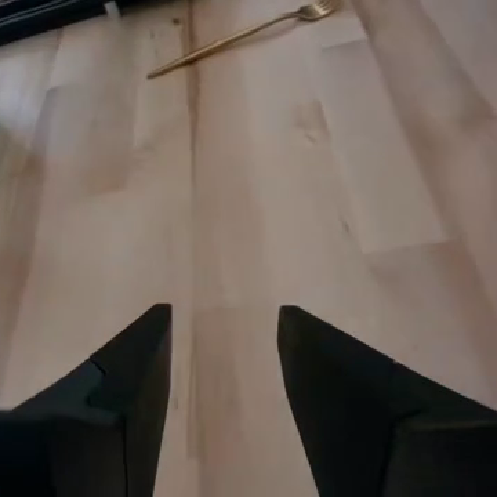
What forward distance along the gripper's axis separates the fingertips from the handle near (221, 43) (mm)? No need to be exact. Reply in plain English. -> 320 millimeters from the fingertips.
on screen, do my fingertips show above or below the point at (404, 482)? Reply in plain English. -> In the image, the fingertips are above the point at (404, 482).
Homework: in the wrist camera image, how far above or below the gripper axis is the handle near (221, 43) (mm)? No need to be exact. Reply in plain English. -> 94 millimeters up in the wrist view.
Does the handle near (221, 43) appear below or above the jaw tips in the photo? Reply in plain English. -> The handle near (221, 43) appears above the jaw tips in the photo.
